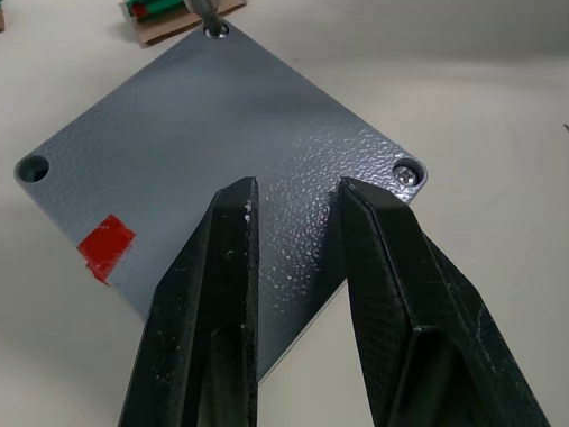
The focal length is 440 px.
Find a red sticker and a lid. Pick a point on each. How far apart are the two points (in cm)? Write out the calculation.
Red sticker: pixel (107, 244), depth ≈ 9.9 cm
Lid: pixel (223, 164), depth ≈ 10.8 cm
Difference in the image plane ≈ 3.1 cm
Depth difference = 10.8 − 9.9 = 0.9 cm
Straight-line distance = √(difference in the image plane² + depth difference²) = √(3.1² + 0.9²) = 3.2 cm
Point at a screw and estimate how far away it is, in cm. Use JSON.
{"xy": [217, 28], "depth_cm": 12.6}
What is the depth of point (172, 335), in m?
0.060
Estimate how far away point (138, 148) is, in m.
0.111
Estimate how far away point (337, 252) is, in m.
0.096
